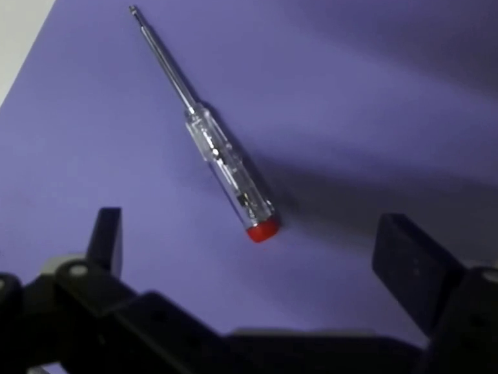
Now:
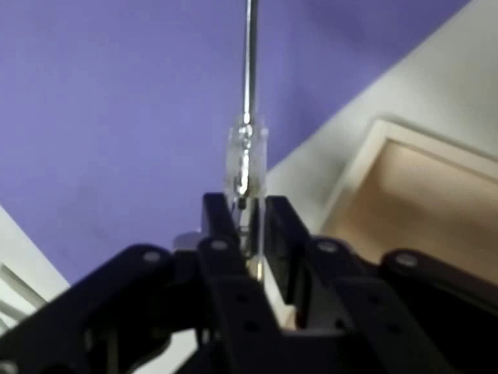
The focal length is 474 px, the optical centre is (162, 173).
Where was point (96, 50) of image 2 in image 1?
[201, 256]
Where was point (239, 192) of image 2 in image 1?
moved
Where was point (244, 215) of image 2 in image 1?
moved
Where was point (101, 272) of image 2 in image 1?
on the gripper
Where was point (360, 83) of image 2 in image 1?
out of view
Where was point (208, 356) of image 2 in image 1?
on the gripper
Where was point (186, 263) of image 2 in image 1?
on the gripper
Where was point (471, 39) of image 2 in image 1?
out of view
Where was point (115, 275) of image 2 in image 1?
on the gripper
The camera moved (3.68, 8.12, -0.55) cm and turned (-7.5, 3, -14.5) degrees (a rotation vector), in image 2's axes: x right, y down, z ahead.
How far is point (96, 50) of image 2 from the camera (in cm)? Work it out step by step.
Same point in image 1: (201, 256)
Lens distortion: small
Corrected for the turn = (201, 256) rotated by (7.5, -3, 14.5) degrees = (162, 198)
Shift in y = 198 - 50 = 148 px
Pixels from centre = 198 - 173 = 25 px
Depth = (focal length * move down - pixels from centre * move ahead) / shift = (474 * 8.12 - 25 * (-0.55)) / 148 = (3848.88 - (-13.75)) / 148 = 3862.63 / 148 = 26.1 cm
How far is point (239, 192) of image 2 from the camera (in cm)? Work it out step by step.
Same point in image 1: it moved, so can't triangulate
Depth ≈ 16.9 cm
